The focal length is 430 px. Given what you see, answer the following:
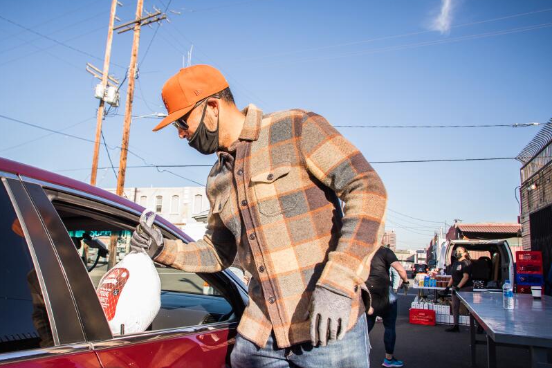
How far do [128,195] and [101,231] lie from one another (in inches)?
1224

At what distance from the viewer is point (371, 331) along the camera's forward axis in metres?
9.77

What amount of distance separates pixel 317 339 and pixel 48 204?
3.30 feet

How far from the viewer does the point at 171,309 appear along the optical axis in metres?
2.45

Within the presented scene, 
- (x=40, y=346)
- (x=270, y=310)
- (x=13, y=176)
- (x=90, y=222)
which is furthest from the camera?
(x=90, y=222)

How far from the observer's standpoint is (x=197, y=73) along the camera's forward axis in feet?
6.05

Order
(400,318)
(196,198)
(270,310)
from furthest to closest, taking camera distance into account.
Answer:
1. (196,198)
2. (400,318)
3. (270,310)

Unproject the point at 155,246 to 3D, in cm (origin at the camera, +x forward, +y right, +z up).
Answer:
(185, -53, -28)

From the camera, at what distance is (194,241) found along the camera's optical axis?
2.10 m

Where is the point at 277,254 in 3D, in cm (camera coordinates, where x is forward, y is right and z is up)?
(165, 0, -27)

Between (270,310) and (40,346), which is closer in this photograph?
(40,346)

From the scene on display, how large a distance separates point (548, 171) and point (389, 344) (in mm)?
9806

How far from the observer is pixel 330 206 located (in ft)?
5.64

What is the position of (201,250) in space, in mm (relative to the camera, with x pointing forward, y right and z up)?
(2013, -358, -316)

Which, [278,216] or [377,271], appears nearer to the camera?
[278,216]

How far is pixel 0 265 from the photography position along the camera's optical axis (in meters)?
1.13

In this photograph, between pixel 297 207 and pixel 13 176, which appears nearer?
pixel 13 176

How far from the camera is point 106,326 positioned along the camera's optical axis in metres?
1.35

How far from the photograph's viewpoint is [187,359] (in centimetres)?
161

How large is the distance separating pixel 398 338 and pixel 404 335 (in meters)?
0.42

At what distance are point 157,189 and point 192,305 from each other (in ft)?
117

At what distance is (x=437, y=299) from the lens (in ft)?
46.2

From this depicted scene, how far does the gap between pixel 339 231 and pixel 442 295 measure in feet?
42.7
